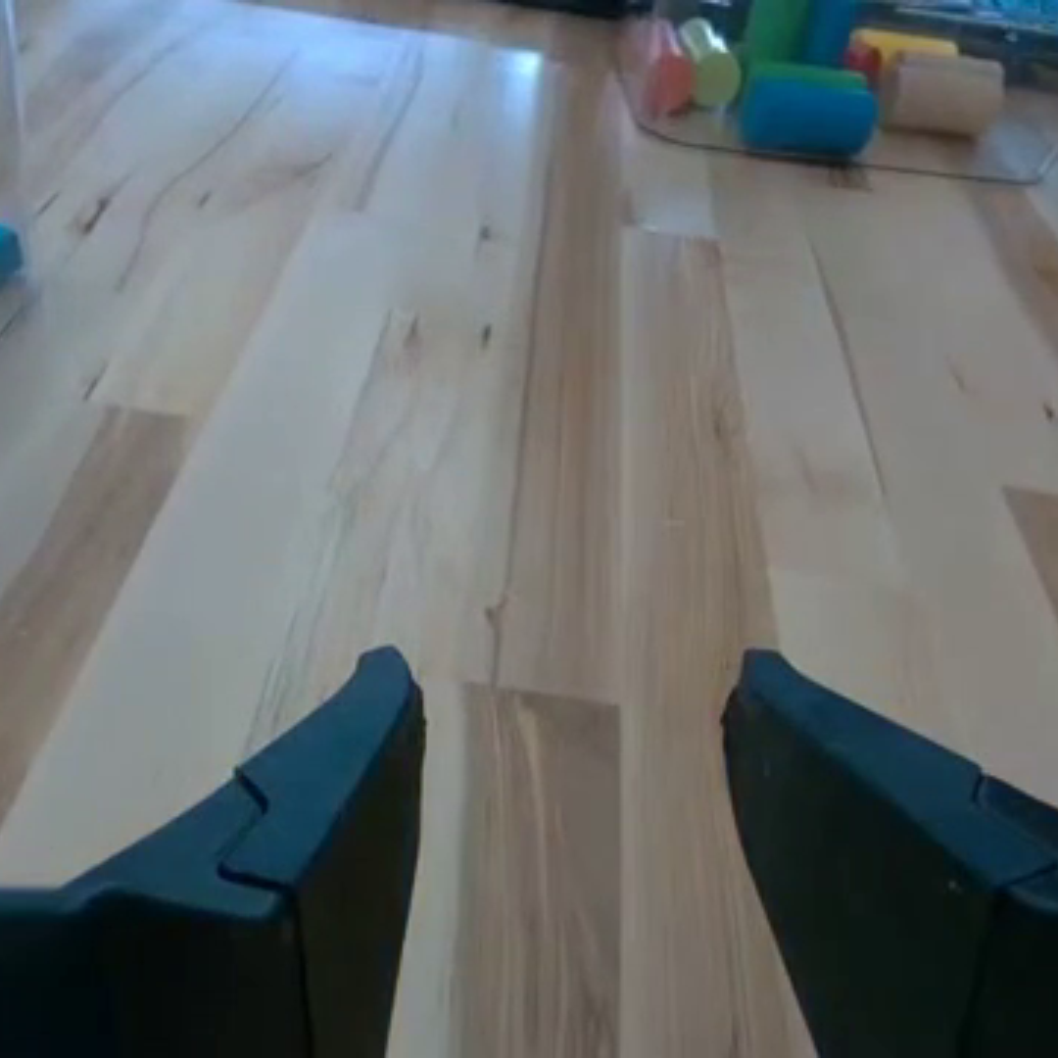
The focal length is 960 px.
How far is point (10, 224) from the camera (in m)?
0.343
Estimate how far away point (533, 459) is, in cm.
29.2
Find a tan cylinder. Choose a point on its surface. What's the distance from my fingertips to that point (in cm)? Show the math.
Where the fingertips would meet: pixel (570, 705), depth ≈ 11.0 cm
Tan cylinder: pixel (938, 89), depth ≈ 50.9 cm
Ahead = object depth - fingertip depth = 50.9 - 11.0 = 39.9 cm
Right of the fingertips ≈ 23.6 cm
Down from the fingertips ≈ -26.1 cm
Total distance = √(ahead² + right² + down²) = √(39.9² + 23.6² + (-26.1)²) = 53.2 cm
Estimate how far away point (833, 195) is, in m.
0.441
